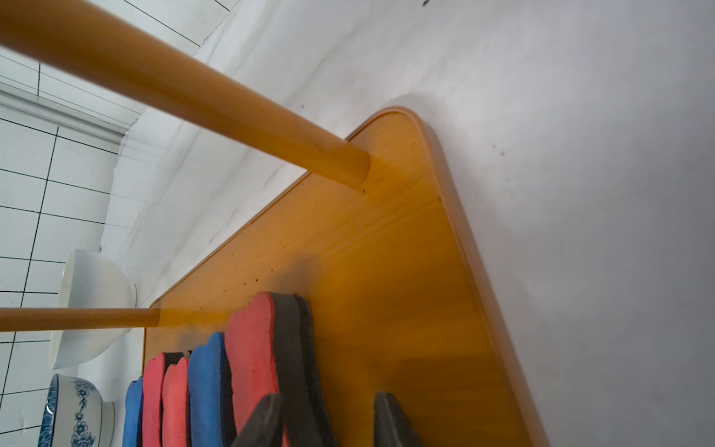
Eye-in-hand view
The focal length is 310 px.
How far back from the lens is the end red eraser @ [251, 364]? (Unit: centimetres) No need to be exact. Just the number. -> 11
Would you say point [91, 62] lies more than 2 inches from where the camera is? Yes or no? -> Yes
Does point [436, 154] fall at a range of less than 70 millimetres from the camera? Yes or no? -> No
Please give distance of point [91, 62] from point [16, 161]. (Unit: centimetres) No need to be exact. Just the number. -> 72
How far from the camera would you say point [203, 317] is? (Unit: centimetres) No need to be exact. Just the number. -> 20
